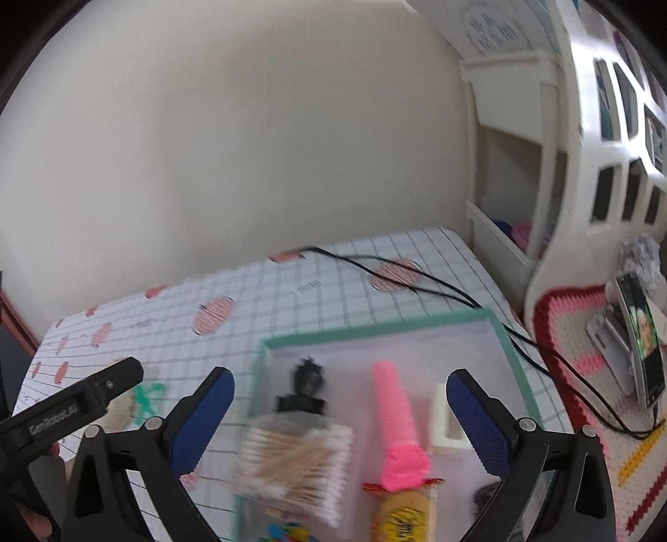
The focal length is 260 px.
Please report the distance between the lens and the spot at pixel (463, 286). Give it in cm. Approximately 28.4 centimeters.
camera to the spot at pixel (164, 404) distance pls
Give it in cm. Approximately 23.0 centimeters.
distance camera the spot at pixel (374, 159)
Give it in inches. Approximately 15.2 inches.
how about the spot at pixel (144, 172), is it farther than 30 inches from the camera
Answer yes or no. No.
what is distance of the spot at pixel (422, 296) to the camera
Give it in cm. Approximately 28.4 centimeters.
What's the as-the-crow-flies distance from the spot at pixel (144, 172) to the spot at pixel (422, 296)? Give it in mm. Approximately 528 millimeters.
